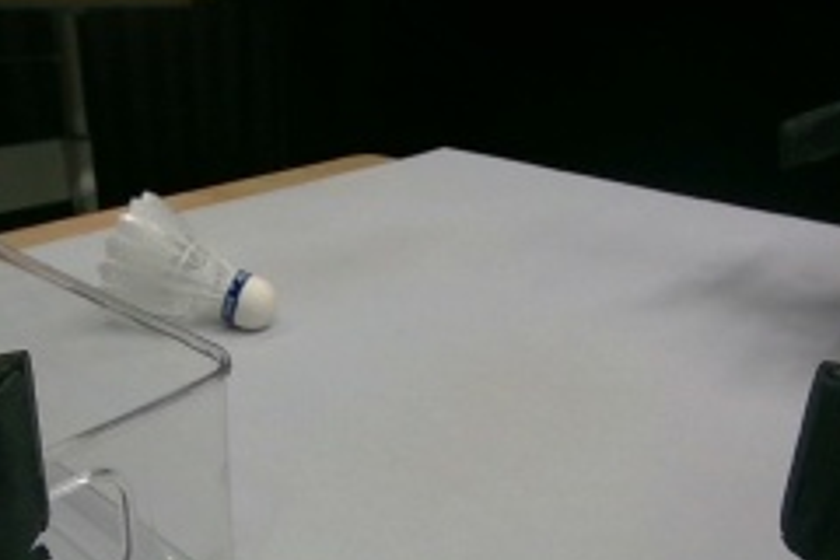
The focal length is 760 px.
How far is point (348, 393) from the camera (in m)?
0.315
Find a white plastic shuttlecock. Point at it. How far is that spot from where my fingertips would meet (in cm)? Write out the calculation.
Where the fingertips would meet: at (412, 401), depth ≈ 11.2 cm
White plastic shuttlecock: at (166, 274), depth ≈ 35.5 cm
Ahead = object depth − fingertip depth = 35.5 − 11.2 = 24.3 cm
Right of the fingertips ≈ -9.2 cm
Down from the fingertips ≈ -4.5 cm
Total distance = √(ahead² + right² + down²) = √(24.3² + (-9.2)² + (-4.5)²) = 26.4 cm
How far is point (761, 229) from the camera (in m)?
0.555
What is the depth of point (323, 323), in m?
0.376
